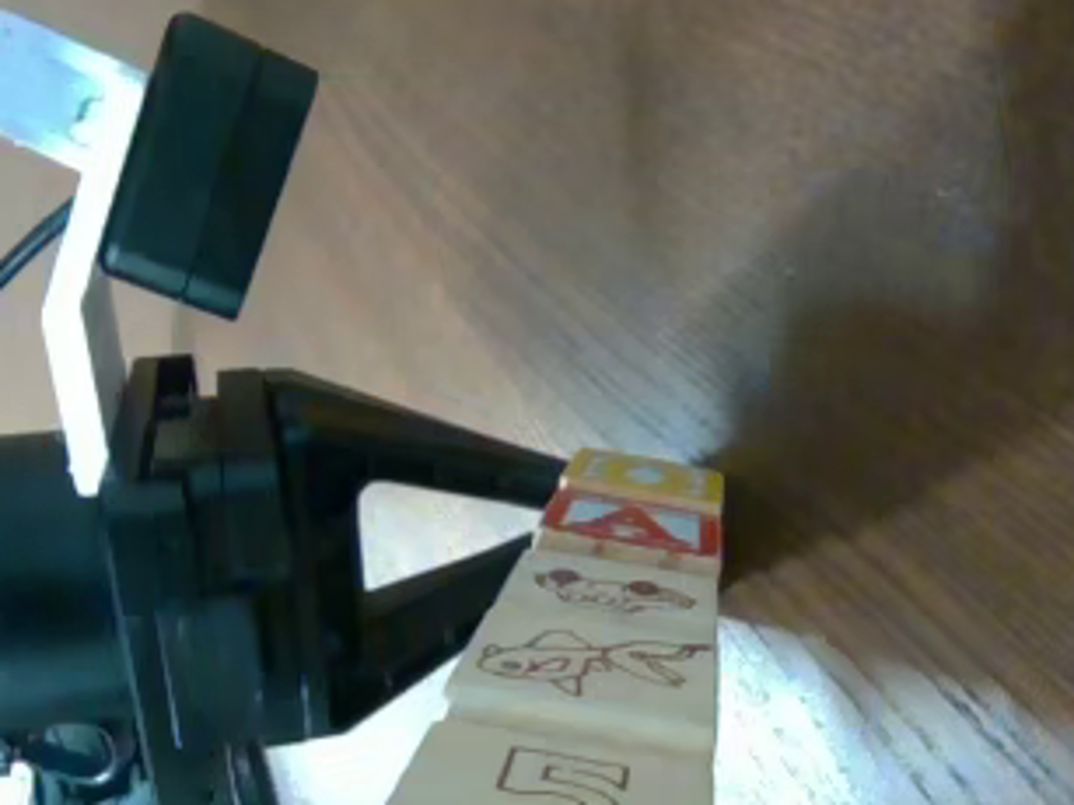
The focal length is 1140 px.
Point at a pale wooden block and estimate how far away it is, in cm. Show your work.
Position in the image: (620, 474)
Edges: (568, 464), (722, 495)
Size in pixels = sqrt((722 - 568)**2 + (495 - 464)**2) = 157 px
Actual size ~ 3.1 cm
Depth = focal length * actual size / size in pixels = 1140 * 3.1 / 157 = 22.5 cm
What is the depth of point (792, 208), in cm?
20.9
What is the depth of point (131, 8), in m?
0.712
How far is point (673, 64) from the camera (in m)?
0.246
